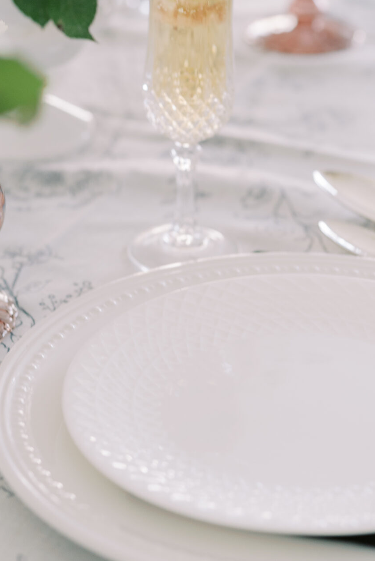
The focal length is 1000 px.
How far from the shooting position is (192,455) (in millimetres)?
539

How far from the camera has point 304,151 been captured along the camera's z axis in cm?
100

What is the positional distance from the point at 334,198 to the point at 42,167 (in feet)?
0.95

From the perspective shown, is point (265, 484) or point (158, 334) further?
point (158, 334)

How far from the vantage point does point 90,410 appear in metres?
0.56

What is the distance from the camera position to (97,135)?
1.04 m

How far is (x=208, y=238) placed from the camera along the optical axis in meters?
0.83

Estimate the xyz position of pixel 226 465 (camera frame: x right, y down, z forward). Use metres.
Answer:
(0.02, 0.10, 0.53)

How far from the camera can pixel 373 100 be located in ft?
3.64

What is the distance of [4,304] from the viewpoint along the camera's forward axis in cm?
74

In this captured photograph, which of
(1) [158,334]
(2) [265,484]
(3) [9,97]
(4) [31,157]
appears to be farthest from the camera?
(4) [31,157]

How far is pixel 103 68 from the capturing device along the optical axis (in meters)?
1.19

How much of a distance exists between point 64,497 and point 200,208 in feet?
1.38

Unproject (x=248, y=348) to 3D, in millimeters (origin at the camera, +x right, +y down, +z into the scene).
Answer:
(38, 42, 628)

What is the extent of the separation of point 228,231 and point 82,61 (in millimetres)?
445

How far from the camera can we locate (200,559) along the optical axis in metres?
0.48

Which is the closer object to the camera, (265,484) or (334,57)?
(265,484)

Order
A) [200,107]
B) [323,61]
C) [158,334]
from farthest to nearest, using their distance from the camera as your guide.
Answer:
1. [323,61]
2. [200,107]
3. [158,334]

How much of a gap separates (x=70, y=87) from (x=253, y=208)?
13.7 inches

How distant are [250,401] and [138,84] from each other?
2.12 feet

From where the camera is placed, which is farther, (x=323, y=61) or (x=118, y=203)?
(x=323, y=61)

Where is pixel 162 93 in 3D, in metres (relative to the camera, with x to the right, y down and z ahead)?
(-0.02, -0.15, 0.79)

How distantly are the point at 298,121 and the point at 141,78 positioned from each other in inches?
8.5
